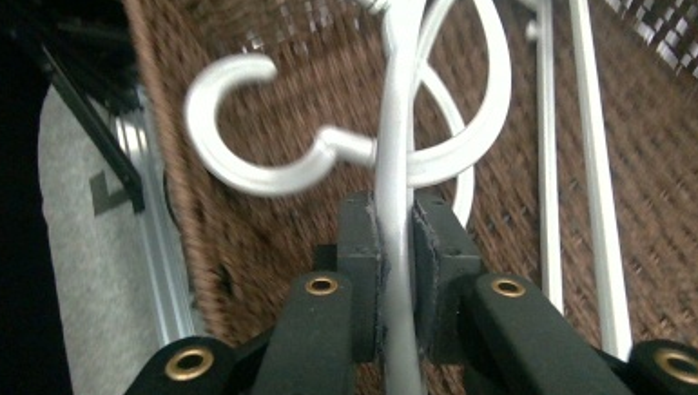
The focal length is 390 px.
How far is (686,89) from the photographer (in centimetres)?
22.6

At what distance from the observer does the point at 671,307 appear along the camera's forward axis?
193 mm

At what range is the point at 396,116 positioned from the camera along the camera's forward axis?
0.383ft

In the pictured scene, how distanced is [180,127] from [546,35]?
226 millimetres

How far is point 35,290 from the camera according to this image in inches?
31.86

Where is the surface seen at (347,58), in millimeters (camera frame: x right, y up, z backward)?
(-1, 98, -278)

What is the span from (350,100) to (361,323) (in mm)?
206

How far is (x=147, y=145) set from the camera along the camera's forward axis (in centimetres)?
109.3

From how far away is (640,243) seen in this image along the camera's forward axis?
8.05 inches

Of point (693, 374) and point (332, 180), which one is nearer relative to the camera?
point (693, 374)

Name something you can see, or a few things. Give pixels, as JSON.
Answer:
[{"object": "hook", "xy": [203, 122]}]

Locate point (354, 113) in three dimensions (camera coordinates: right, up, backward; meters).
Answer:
(0.004, 0.056, -0.262)

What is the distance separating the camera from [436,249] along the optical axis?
8.1 cm

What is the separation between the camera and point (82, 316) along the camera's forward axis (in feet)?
3.060

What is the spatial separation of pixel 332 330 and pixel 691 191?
0.240m

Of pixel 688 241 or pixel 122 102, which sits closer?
pixel 688 241

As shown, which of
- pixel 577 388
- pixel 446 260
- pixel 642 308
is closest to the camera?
pixel 577 388

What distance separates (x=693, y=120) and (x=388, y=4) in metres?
0.202
